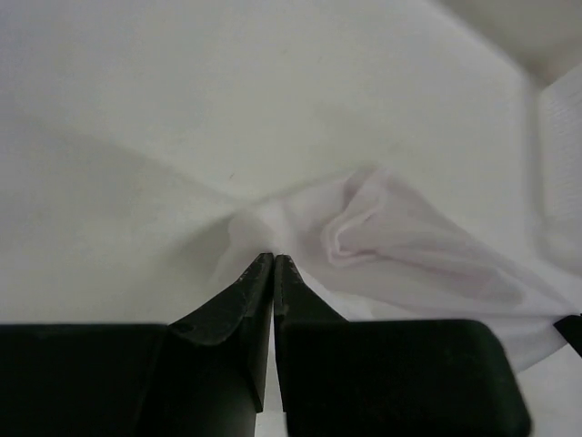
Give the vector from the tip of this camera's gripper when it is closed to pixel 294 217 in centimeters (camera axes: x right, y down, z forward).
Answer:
(1.4, -2.3, 18.2)

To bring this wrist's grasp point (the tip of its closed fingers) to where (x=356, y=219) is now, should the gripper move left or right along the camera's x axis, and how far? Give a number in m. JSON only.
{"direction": "right", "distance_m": 0.077}

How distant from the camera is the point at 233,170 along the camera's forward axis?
30.9cm

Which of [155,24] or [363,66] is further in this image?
[363,66]

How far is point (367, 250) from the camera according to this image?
0.357 metres

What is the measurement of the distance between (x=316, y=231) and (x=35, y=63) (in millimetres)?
257

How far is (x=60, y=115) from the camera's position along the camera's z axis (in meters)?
0.252

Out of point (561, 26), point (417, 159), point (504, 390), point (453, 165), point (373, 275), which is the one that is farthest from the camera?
point (561, 26)

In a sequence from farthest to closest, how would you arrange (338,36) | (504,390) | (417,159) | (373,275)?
1. (417,159)
2. (338,36)
3. (373,275)
4. (504,390)

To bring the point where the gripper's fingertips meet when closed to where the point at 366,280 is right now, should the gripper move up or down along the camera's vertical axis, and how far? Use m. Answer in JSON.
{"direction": "down", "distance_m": 0.041}

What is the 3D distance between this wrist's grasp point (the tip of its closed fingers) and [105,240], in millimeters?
162

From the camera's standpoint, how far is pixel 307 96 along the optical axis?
36.1 cm

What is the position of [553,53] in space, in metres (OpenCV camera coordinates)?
(0.471, -0.298, 0.615)

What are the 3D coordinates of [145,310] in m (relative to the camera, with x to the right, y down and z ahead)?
(-0.102, 0.064, 0.260)

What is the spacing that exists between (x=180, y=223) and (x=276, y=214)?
87mm

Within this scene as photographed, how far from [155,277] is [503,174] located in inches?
19.72

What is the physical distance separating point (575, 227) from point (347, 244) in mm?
449

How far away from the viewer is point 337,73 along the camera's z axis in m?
0.386

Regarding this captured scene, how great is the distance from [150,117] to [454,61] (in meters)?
0.434

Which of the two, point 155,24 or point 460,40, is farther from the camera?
point 460,40

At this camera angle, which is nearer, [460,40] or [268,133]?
[268,133]

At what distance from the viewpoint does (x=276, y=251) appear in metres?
0.318

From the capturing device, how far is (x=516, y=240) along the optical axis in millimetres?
509

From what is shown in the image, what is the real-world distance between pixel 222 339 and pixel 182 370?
2.4 centimetres

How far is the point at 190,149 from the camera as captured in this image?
294mm

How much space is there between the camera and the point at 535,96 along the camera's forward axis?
601 millimetres

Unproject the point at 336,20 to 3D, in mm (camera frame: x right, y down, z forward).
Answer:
(58, -228, 396)
